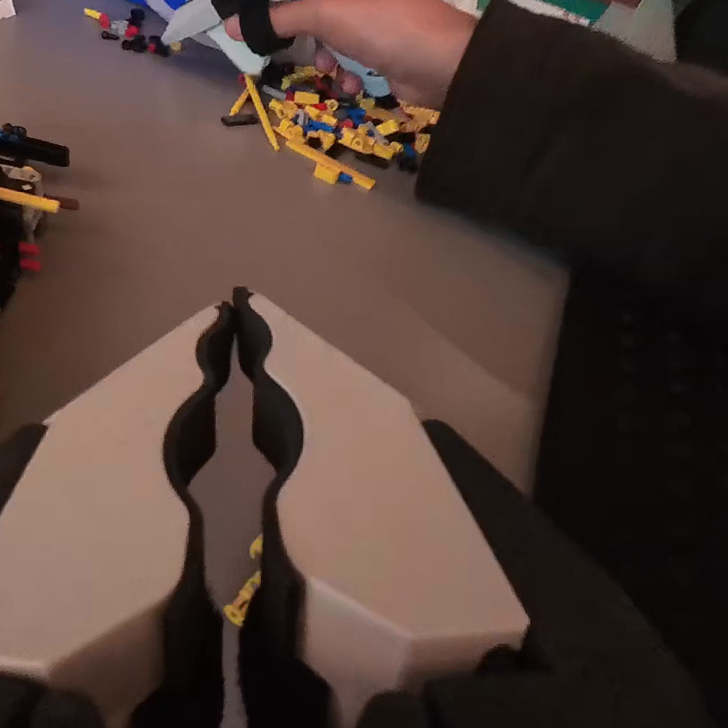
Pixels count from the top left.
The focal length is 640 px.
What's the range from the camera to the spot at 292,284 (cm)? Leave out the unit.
32.0
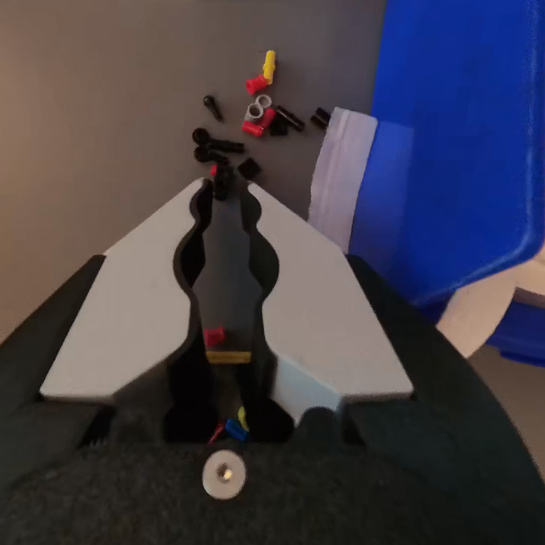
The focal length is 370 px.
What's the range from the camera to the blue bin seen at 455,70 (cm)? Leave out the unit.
10.5
